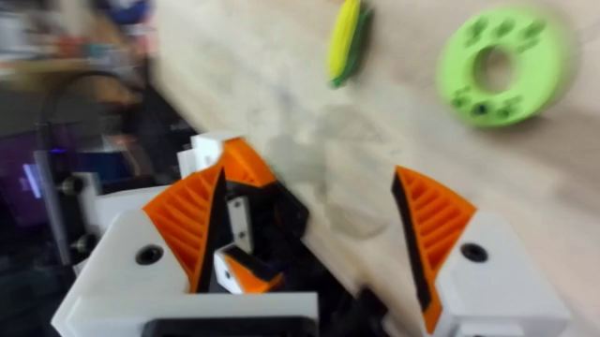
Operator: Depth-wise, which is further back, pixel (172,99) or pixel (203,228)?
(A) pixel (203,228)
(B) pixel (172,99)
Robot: (B)
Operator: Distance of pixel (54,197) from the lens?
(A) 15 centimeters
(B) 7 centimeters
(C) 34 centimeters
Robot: (C)
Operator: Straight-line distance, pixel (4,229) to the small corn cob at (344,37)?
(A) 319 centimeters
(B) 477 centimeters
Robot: (A)
